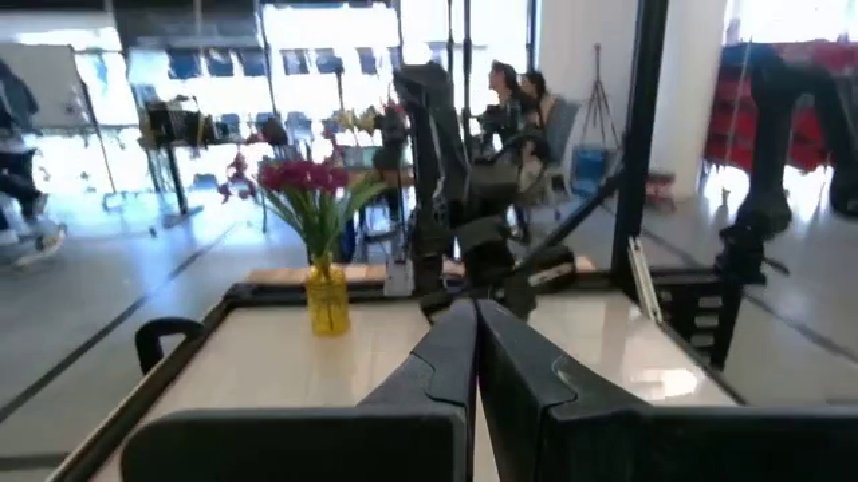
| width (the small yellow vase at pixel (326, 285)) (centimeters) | 6.2 |
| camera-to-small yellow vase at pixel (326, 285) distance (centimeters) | 67.4 |
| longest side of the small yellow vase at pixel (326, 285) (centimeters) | 12.2 |
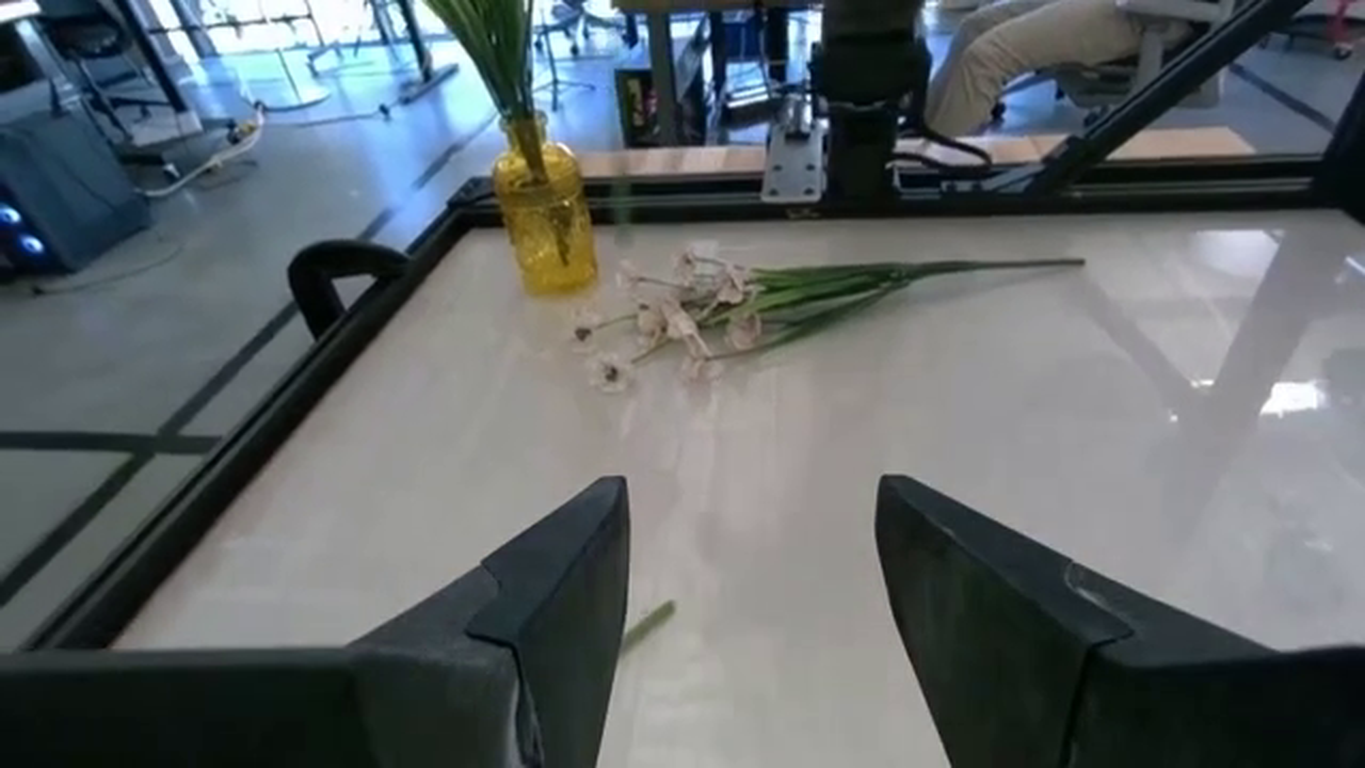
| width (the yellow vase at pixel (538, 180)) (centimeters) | 5.9 |
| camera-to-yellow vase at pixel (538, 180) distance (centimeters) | 49.2 |
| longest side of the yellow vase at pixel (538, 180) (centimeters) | 12.2 |
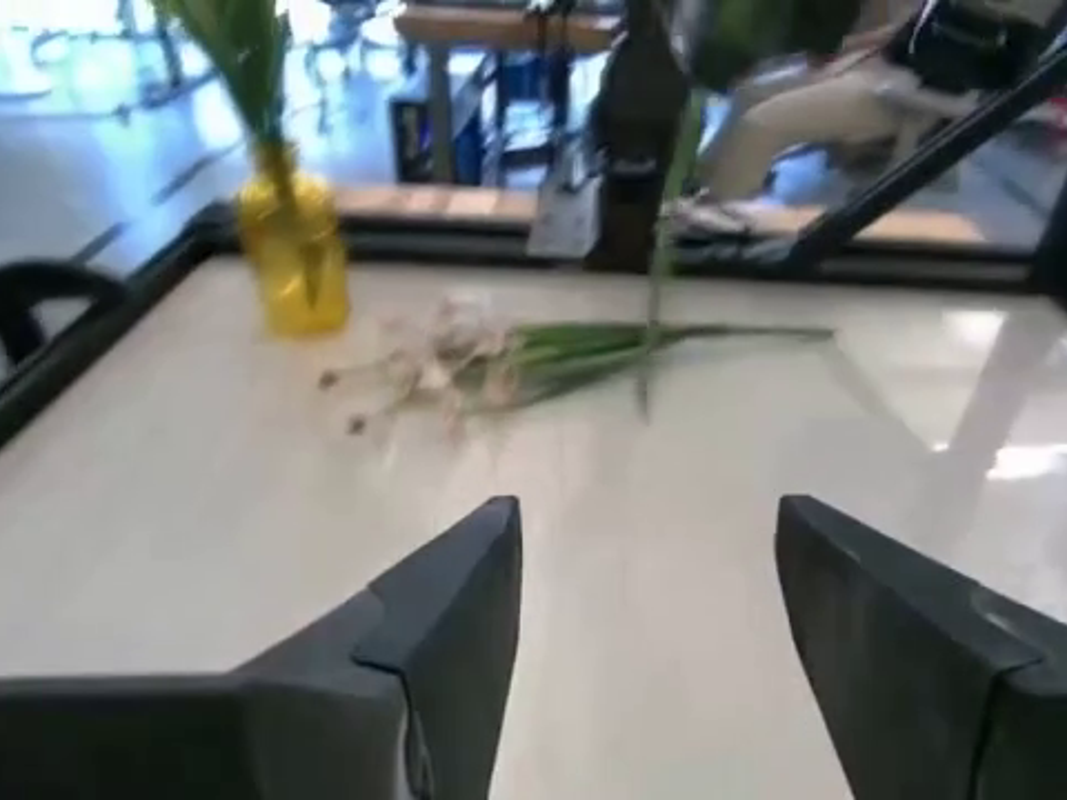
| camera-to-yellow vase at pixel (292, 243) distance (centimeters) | 48.1 |
